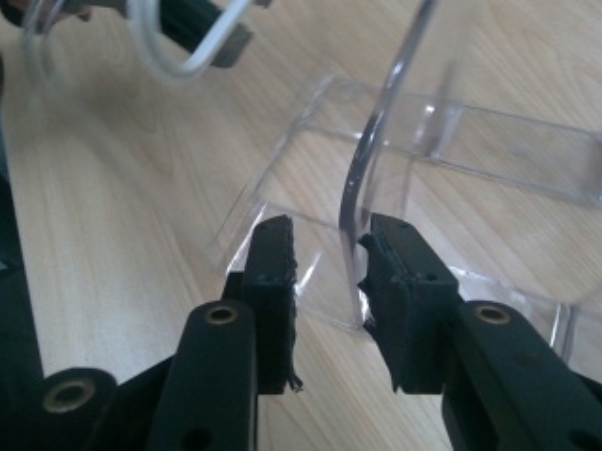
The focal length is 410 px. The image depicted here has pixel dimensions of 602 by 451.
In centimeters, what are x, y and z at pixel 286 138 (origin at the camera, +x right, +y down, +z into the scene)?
(-0.9, -5.2, 24.5)

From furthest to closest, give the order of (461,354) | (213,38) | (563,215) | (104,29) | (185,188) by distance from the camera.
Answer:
(104,29) → (185,188) → (563,215) → (213,38) → (461,354)

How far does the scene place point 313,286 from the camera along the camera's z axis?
20.2 cm

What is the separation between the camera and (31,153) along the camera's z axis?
27.7 cm

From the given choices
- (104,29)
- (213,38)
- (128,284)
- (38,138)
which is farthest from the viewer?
(104,29)

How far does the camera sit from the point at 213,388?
55mm

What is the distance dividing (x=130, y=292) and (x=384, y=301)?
0.558ft

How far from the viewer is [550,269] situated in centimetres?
18.7

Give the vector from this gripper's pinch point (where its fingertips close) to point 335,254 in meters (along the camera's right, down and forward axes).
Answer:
(0.010, 0.008, 0.094)

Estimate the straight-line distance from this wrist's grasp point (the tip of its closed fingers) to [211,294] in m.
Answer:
0.11

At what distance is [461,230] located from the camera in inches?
7.96

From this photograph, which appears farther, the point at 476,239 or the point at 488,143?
the point at 488,143

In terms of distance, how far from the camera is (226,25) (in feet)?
0.55

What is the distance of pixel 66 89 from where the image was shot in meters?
0.30

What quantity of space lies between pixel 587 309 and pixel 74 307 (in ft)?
0.82

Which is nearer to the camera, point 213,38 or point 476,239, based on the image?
point 213,38

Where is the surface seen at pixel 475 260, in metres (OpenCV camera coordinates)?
(0.082, 0.017, 0.195)

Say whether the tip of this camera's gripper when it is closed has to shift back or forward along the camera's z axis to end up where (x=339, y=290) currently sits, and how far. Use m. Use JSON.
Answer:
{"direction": "forward", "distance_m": 0.086}

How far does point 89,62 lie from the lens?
310 millimetres

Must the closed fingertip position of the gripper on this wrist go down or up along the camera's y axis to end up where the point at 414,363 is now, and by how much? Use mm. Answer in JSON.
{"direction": "down", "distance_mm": 20}

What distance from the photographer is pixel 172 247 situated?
22.5 cm

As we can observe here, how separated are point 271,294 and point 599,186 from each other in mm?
198

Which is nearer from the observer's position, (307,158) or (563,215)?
(563,215)

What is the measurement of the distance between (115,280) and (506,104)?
23.8cm

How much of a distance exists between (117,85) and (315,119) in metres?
0.15

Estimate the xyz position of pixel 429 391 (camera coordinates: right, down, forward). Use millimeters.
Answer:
(25, 32, 80)

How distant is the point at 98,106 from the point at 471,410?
0.988 feet
